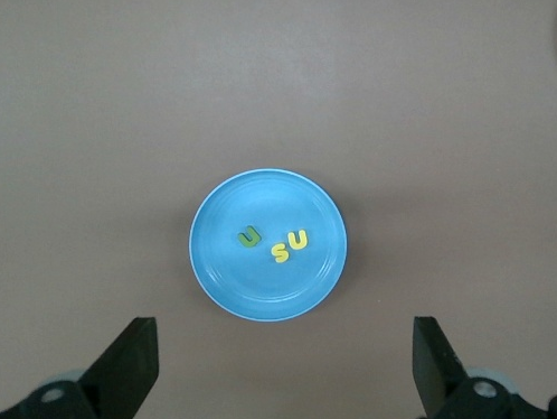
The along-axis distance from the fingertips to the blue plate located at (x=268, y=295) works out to 0.397 m.
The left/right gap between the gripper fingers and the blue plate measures 0.051 m left.
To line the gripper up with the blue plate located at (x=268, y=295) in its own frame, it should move 0.051 m left and 0.149 m down.
